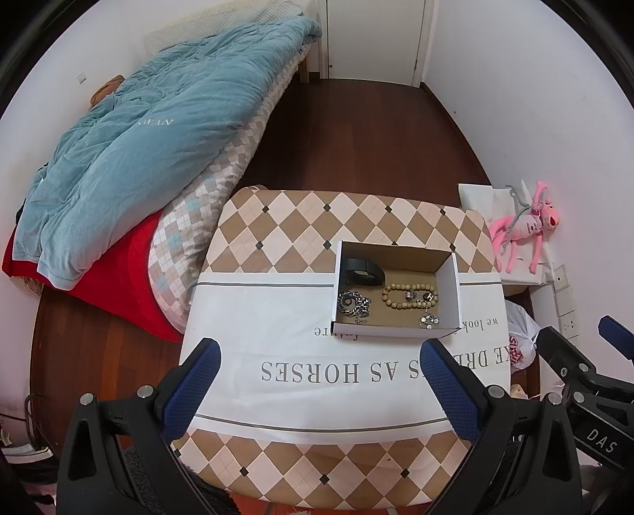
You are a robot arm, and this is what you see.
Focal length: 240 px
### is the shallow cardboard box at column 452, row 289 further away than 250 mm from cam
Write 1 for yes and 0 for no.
1

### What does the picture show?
A bedroom seen from above a cloth-covered table, with an open box of small accessories on it and black gripper jaws in the foreground.

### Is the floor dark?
Yes, the floor is dark reddish-brown.

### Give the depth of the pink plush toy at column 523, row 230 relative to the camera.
I'd say 643 mm.

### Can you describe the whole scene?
A table with a diamond-patterned cloth stands in a bedroom, holding an open box with a beaded bracelet and other small accessories. A bed with blue and red bedding is on the left, and a pink plush toy sits on the right. The floor is dark wood, the walls are white, and a door is at the back.

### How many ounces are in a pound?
16 ounces

